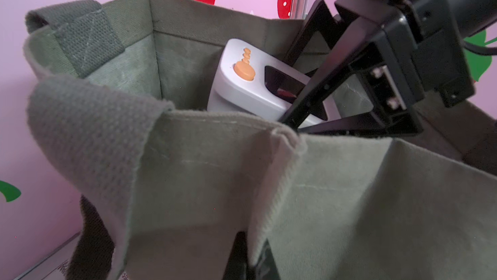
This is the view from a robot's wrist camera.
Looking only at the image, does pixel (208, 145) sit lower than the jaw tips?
No.
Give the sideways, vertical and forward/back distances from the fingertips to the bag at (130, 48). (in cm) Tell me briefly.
About 10.1 centimeters to the left, 4.7 centimeters up and 12.3 centimeters forward.
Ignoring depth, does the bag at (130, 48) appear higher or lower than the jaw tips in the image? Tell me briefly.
The bag at (130, 48) is higher in the image.
